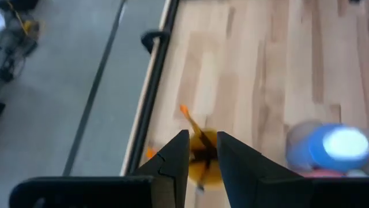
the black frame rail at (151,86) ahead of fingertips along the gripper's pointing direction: 32.7 centimeters
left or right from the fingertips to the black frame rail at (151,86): left
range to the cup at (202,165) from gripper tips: 16.2 centimeters
